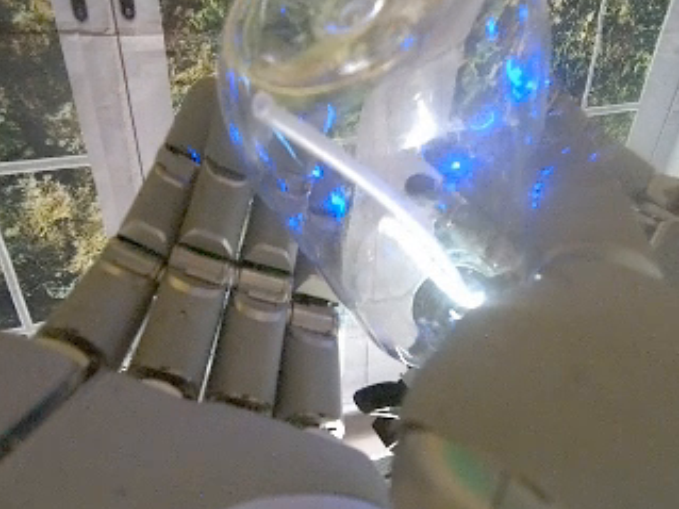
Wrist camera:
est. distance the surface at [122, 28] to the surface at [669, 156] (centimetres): 88.0
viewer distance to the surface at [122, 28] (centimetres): 49.3
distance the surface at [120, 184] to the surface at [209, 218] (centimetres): 50.0
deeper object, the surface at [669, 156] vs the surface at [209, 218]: surface at [669, 156]
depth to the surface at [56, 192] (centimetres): 53.2
